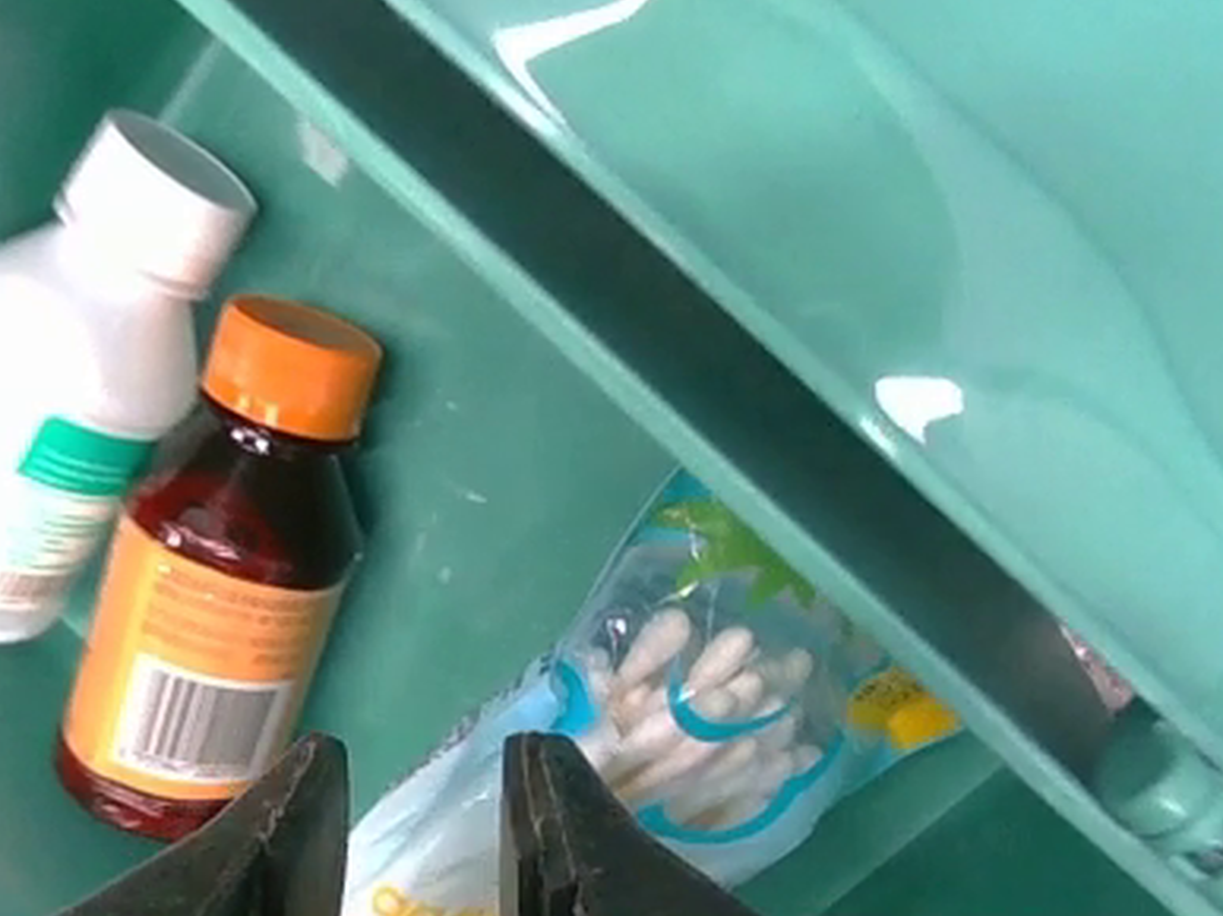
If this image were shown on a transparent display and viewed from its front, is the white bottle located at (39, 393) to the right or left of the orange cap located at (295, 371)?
Left.
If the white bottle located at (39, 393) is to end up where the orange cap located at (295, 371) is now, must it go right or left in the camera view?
Right.
